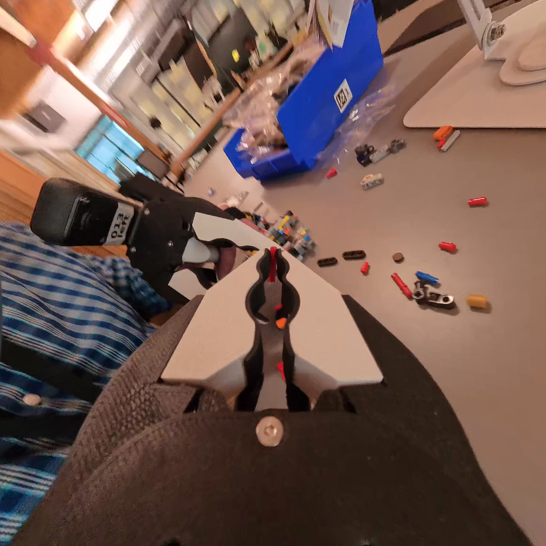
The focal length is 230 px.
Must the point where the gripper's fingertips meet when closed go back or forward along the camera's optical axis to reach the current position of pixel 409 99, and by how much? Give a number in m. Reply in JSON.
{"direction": "forward", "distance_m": 0.160}

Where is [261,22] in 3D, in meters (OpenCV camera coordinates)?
(-0.240, -5.224, 4.779)

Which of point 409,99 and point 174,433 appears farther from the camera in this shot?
point 409,99

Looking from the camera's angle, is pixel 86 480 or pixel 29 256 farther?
pixel 29 256

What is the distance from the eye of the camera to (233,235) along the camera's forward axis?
211mm

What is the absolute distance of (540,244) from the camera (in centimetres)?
13.7

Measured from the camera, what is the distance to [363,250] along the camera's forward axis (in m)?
0.22

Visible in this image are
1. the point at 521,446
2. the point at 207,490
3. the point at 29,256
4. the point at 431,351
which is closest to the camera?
the point at 207,490

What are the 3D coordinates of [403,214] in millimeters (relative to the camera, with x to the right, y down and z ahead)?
(122, -54, 214)

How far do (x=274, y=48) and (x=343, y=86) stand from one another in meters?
5.50

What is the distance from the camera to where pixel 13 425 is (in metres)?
0.17

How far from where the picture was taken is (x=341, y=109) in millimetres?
397

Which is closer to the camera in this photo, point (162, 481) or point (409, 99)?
point (162, 481)

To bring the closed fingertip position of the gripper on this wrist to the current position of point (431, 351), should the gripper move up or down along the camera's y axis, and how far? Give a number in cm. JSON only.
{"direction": "down", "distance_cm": 6.4}

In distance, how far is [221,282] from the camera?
3.98 inches

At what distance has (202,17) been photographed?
16.157 ft

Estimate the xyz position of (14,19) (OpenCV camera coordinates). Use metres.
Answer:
(-3.299, -3.234, 2.919)

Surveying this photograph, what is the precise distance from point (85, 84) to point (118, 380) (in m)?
5.59

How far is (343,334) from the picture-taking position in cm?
7.7

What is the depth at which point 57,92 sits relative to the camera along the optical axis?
4324mm

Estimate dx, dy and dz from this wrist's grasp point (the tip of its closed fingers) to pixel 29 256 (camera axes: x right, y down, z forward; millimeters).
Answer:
(-298, -5, 127)

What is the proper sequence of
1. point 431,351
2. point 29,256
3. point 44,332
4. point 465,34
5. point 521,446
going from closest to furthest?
point 521,446 < point 431,351 < point 44,332 < point 29,256 < point 465,34

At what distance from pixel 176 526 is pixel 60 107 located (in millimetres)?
6811

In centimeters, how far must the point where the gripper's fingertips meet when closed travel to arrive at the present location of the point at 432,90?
31.5

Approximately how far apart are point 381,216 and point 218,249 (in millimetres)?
179

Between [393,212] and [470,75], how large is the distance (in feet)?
0.62
